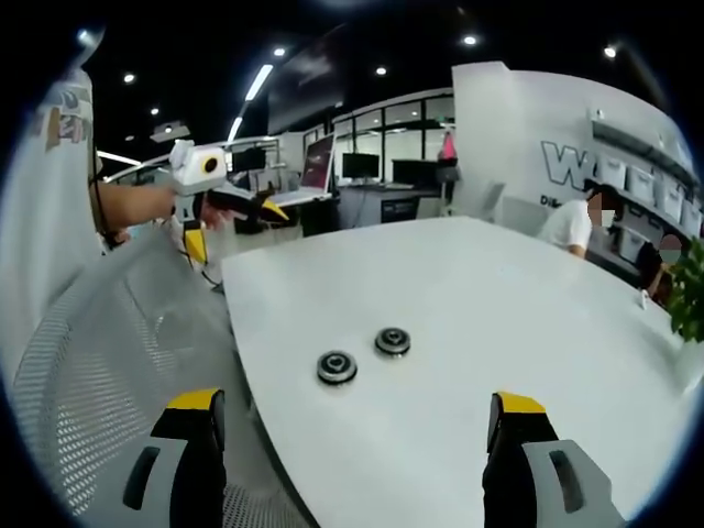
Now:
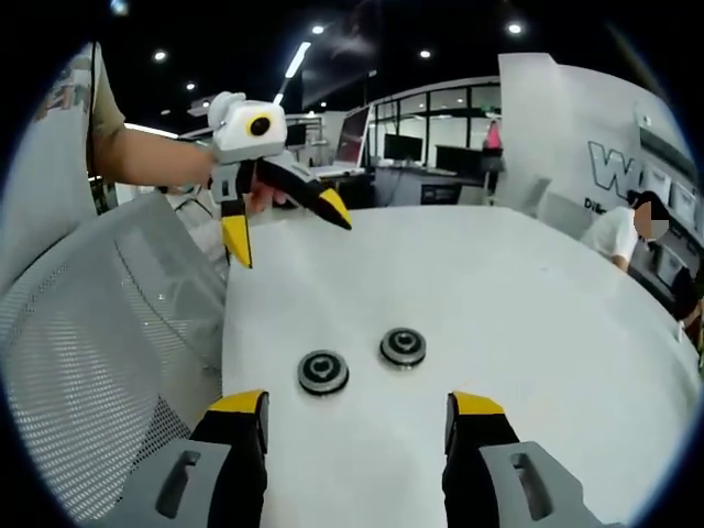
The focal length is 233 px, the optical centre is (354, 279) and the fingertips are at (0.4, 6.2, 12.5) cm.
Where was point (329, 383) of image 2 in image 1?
[343, 374]
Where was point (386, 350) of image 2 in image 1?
[381, 344]
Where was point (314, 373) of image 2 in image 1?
[331, 367]
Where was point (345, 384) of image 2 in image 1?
[355, 374]
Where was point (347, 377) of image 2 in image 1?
[356, 369]
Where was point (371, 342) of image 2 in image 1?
[366, 340]
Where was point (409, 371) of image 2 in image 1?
[401, 359]
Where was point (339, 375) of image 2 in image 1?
[350, 368]
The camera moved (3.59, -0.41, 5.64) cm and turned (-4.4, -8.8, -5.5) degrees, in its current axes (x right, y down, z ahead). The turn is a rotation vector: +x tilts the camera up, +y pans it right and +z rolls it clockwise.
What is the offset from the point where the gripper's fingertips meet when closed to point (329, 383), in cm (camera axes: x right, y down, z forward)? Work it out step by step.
In image 1: (343, 374)
Lens distortion: small
Without the rotation = (343, 374) rotated by (4.4, 8.8, 5.5) degrees = (371, 354)
Shift in x = 371 - 329 = 42 px
Pixels from centre = 371 - 354 = 17 px
Depth = (focal length · move right - pixels from centre · move ahead) / shift = (233 · 3.59 - 17 · 5.64) / 42 = (836.47 - 95.88) / 42 = 740.59 / 42 = 17.6 cm
Right of the camera ≈ -2.1 cm
Down from the camera ≈ 8.5 cm
Offset = (right, down, depth) - fingertips = (-2.1, 8.5, 17.6) - (0.4, 6.2, 12.5) = (-2.5, 2.3, 5.1) cm
Between the fingers? no
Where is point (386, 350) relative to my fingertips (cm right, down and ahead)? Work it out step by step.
In image 1: (381, 344)
Lens distortion: small
Without the rotation = (381, 344) rotated by (4.4, 8.8, 5.5) degrees = (412, 331)
Shift in x = 412 - 386 = 26 px
Pixels from centre = 412 - 354 = 58 px
Depth = (focal length · move right - pixels from centre · move ahead) / shift = (233 · 3.59 - 58 · 5.64) / 26 = (836.47 - 327.12) / 26 = 509.35 / 26 = 19.6 cm
Right of the camera ≈ 2.8 cm
Down from the camera ≈ 6.2 cm
Offset = (right, down, depth) - fingertips = (2.8, 6.2, 19.6) - (0.4, 6.2, 12.5) = (2.4, 0.0, 7.1) cm
Between the fingers? no
